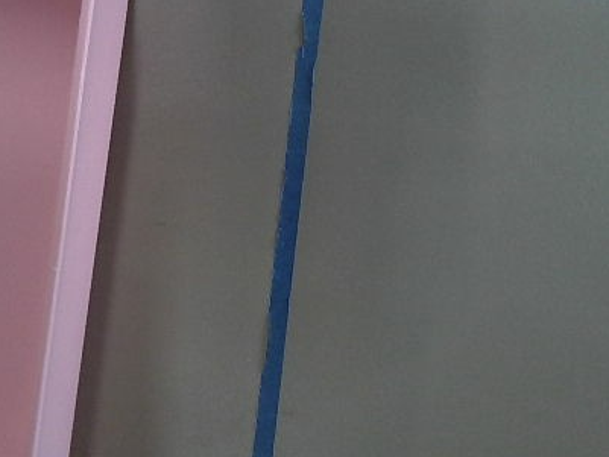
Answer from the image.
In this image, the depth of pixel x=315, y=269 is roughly 35.3cm.
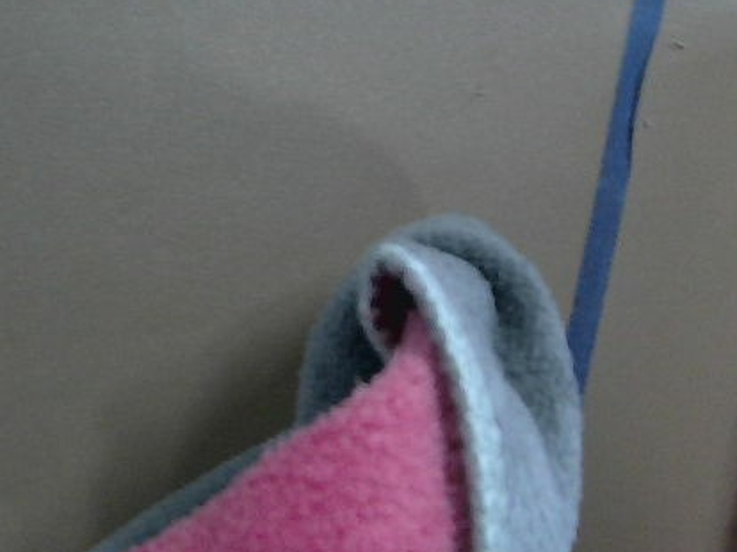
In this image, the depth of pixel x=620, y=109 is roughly 22.9cm.
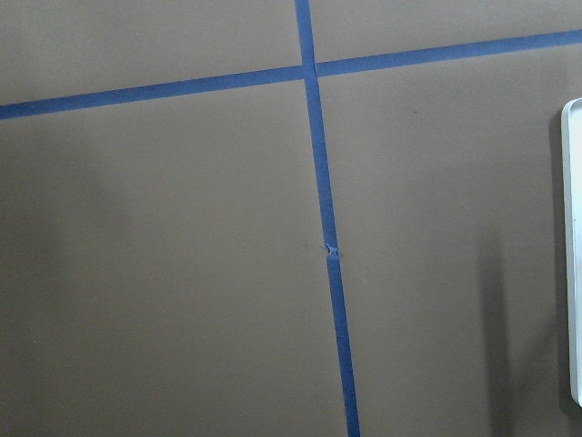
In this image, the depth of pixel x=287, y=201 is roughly 31.9cm.
